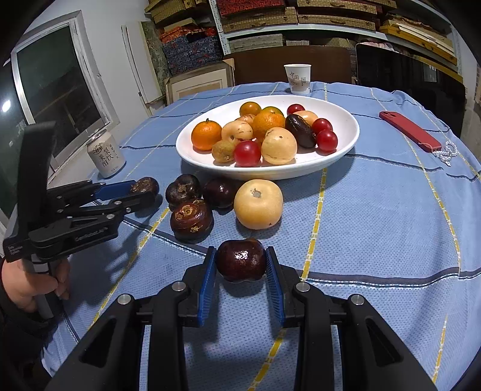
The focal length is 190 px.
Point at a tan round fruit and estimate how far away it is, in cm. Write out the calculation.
Position in the image: (258, 201)
Opposite edges: (233, 204), (283, 204)
Size in the image = 283 − 233 = 50 px
True size ≈ 4.0 cm
Depth = focal length × true size / size in the image = 190 × 4.0 / 50 = 15.2 cm
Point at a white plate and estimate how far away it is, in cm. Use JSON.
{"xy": [299, 167], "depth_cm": 14.8}
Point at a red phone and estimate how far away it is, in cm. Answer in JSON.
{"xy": [388, 117], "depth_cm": 25.2}
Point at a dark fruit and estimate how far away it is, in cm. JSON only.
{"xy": [239, 260], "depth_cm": 10.4}
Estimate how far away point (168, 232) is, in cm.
17.8
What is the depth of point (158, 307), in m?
0.061
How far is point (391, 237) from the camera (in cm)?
12.1
